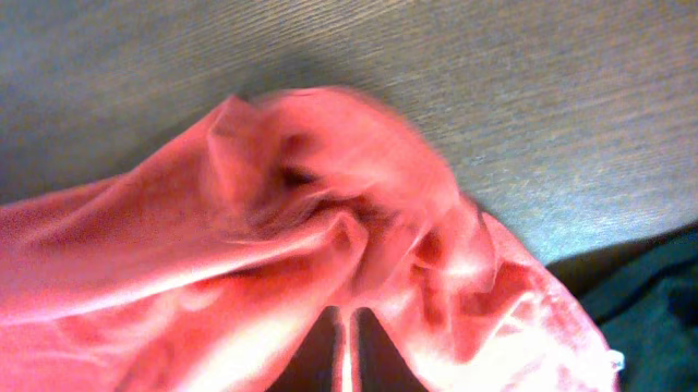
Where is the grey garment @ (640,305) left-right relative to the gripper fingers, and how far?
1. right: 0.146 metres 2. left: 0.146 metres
1.
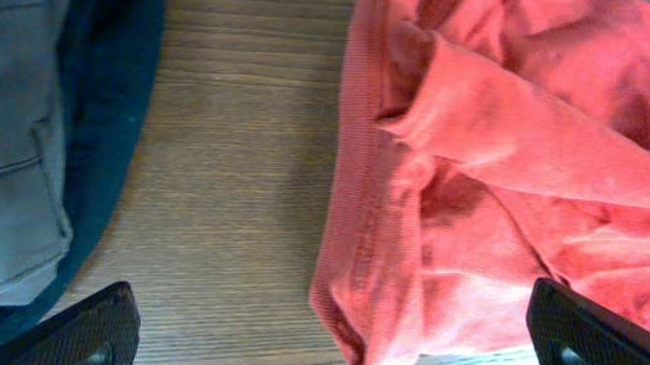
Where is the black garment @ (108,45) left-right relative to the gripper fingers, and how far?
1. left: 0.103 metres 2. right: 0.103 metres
1.
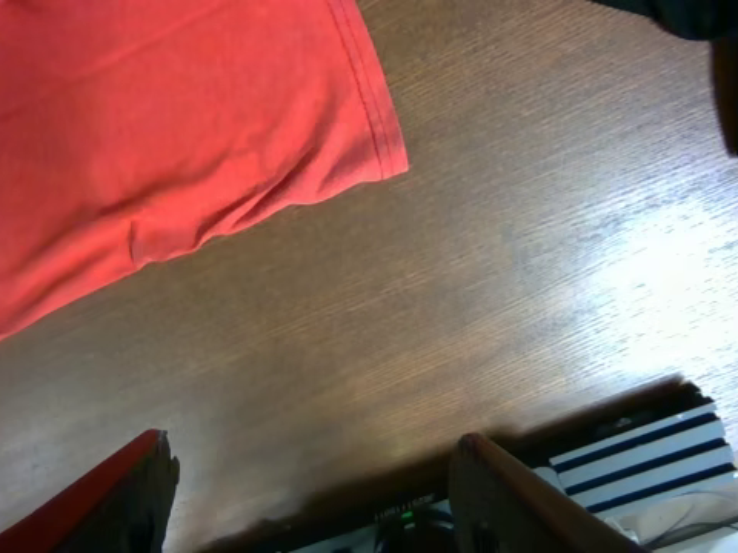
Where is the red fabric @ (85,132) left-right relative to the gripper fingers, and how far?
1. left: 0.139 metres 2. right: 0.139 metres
1.
